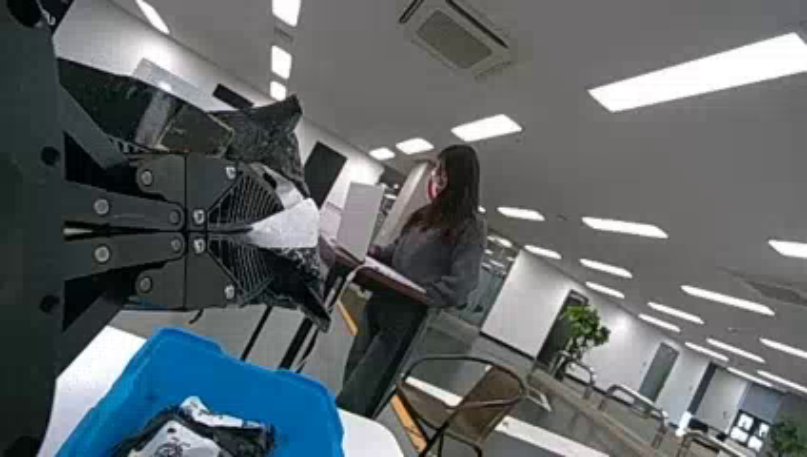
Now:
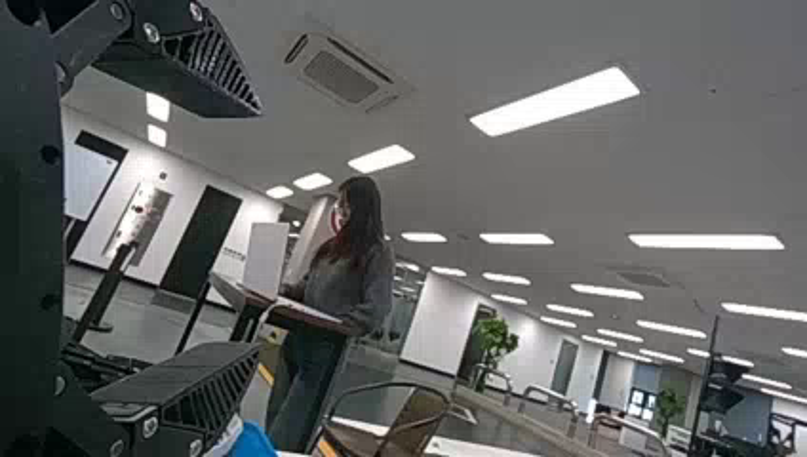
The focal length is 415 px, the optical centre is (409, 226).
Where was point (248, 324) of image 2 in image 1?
[336, 281]
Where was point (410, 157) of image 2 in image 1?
[516, 128]
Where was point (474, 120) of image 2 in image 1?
[594, 93]
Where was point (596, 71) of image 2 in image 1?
[766, 38]
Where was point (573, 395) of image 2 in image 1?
[665, 403]
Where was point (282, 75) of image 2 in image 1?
[396, 36]
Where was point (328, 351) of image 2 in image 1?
[410, 316]
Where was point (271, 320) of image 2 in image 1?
[357, 280]
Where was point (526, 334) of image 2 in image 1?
[619, 329]
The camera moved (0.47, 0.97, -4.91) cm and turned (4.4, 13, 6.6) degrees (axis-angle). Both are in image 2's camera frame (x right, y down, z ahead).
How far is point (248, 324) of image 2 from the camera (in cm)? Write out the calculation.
Match in image 1: (336, 281)
Lens distortion: small
Corrected for the turn = (336, 281) rotated by (-4.4, -13, -6.6) degrees = (241, 333)
Parallax in y = 333 − 324 = 9 px, too small to triangulate
Estimated depth ≈ 122.4 cm
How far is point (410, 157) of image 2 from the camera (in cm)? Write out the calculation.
Match in image 1: (516, 128)
Lens distortion: small
Corrected for the turn = (516, 128) rotated by (-4.4, -13, -6.6) degrees = (409, 158)
Parallax in x = 409 − 410 = -1 px, too small to triangulate
Estimated depth ≈ 422.1 cm
